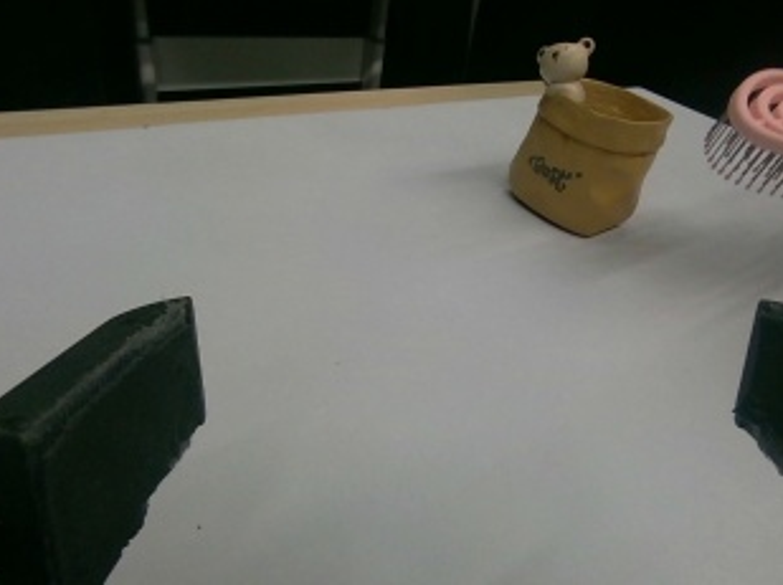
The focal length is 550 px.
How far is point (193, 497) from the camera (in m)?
0.168
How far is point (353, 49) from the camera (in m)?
1.876
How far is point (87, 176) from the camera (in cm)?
30.9
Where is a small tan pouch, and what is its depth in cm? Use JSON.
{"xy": [594, 140], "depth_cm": 31.4}
